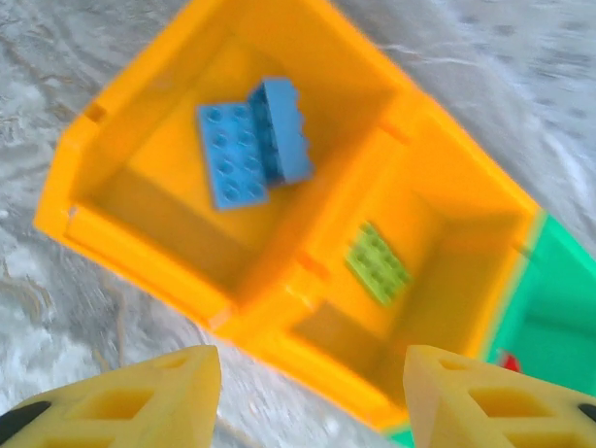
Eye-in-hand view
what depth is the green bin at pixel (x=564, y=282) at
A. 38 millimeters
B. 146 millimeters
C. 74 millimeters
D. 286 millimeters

D

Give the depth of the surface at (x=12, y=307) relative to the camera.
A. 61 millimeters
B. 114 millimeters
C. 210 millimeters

C

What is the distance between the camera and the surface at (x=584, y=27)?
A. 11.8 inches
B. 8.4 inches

A

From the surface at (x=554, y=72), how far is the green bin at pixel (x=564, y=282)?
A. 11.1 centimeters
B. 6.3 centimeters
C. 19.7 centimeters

C

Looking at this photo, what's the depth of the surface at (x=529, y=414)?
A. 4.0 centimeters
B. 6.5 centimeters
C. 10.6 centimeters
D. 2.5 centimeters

B

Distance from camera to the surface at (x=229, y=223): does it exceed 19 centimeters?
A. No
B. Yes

B

